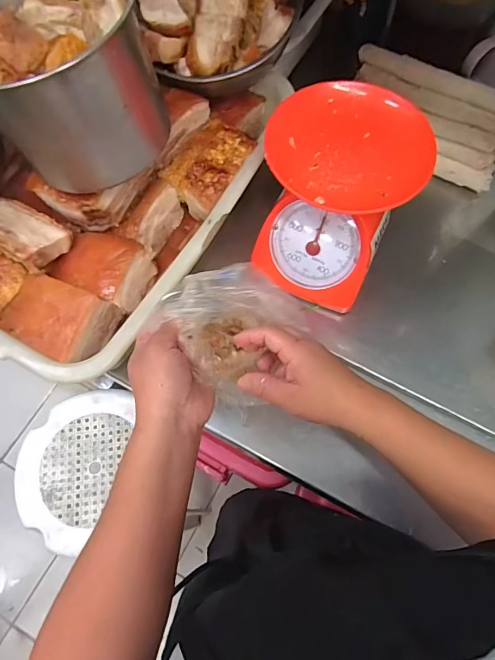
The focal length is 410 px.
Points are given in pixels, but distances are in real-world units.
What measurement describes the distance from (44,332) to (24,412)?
3.560ft

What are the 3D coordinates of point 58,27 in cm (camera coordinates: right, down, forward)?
(-14.4, -23.1, 32.1)

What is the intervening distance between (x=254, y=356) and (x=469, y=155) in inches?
16.95

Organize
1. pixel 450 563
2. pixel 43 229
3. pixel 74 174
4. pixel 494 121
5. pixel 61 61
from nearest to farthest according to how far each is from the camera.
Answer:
pixel 450 563 < pixel 61 61 < pixel 74 174 < pixel 43 229 < pixel 494 121

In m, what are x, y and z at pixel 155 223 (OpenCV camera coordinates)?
(-0.099, -0.115, 0.444)

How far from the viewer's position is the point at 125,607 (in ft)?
0.887

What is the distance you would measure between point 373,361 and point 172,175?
1.015ft

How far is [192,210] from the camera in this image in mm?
457

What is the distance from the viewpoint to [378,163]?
0.410 meters

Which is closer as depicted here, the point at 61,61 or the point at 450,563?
the point at 450,563

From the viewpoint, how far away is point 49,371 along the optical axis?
35.5 cm

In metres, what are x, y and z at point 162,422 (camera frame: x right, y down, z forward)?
(-0.062, 0.068, 0.297)

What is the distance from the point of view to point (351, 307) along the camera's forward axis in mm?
514

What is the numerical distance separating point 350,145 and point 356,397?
26.8 cm

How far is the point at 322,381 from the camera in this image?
317mm

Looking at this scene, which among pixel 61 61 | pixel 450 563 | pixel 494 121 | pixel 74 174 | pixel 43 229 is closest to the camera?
pixel 450 563

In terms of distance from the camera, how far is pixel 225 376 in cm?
35.6

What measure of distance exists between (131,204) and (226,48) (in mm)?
179

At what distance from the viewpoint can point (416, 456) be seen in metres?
0.300

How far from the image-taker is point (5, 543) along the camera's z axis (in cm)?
118.4

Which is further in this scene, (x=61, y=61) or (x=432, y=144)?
(x=432, y=144)

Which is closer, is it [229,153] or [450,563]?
[450,563]

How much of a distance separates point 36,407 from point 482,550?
1.329 m
